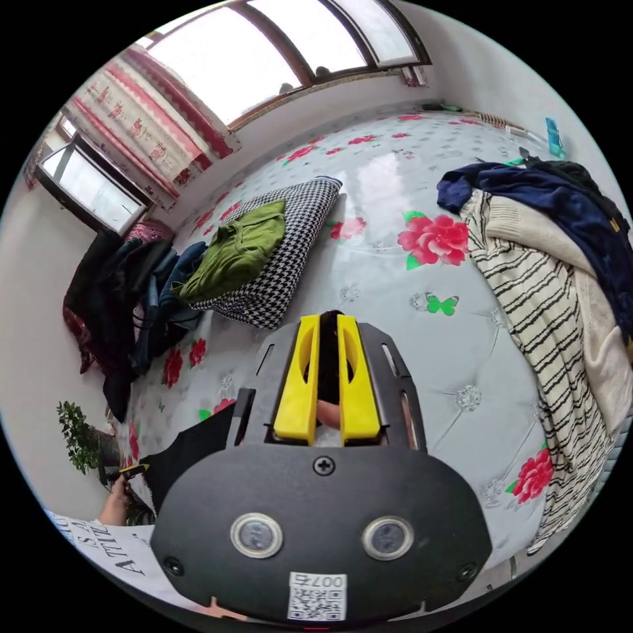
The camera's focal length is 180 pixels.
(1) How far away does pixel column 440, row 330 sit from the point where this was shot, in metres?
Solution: It's 0.277 metres away.
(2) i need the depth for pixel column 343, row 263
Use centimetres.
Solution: Looks like 42.6 centimetres.
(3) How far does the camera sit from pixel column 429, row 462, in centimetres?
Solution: 4.2 centimetres.
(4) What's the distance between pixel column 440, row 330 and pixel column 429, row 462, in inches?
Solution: ~11.6 inches
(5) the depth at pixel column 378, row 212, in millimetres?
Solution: Close to 452 millimetres.
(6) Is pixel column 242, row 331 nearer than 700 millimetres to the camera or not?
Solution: yes
